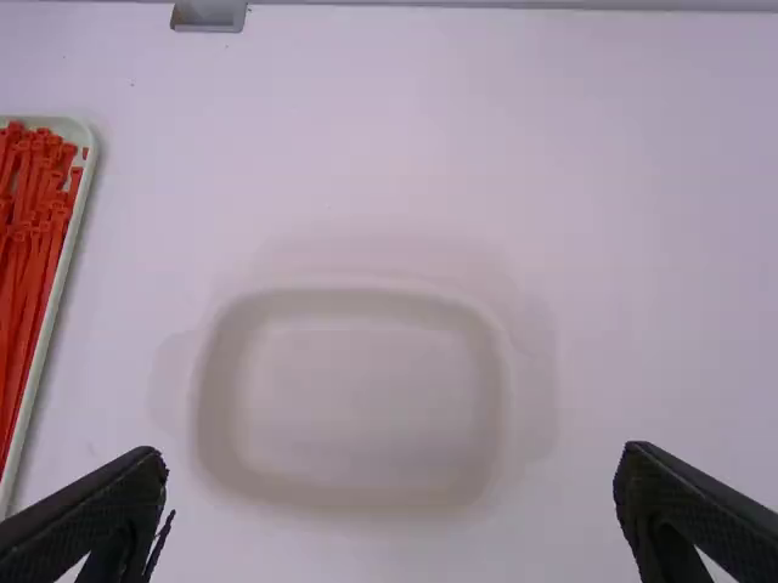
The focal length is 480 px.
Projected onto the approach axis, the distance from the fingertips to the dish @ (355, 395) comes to 18.3 cm.
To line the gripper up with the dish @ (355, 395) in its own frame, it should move 2.5 cm to the left and 12.2 cm down.
